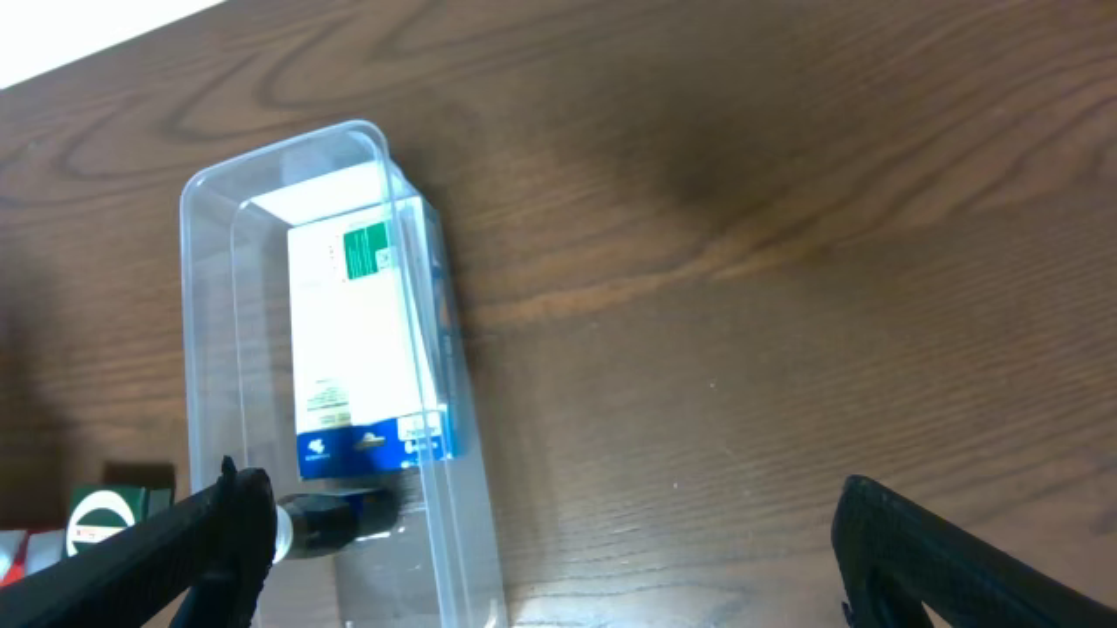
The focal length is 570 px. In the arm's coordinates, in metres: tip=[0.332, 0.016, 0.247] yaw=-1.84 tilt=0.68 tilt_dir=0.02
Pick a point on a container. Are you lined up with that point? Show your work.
Container: at (412, 576)
Going straight down, the gripper lands at: (650, 460)
Error right in the image ≈ -0.150 m
Error up in the image ≈ -0.074 m
Image right, in the arm's axes = (cos(yaw), sin(yaw)) = (cos(-1.84), sin(-1.84)) = (-0.266, -0.964)
Image up, in the arm's axes = (-sin(yaw), cos(yaw)) = (0.964, -0.266)
Move = error right * image right + error up * image up = -0.150 * (-0.266, -0.964) + (-0.074) * (0.964, -0.266) = (-0.031, 0.164) m
New position = tip + move = (0.332, 0.016) + (-0.031, 0.164) = (0.301, 0.180) m
Distance to move = sqrt((-0.031)^2 + 0.164^2) = 0.167 m
Lined up (within 0.02 m)? 0.167 >= 0.02, so no
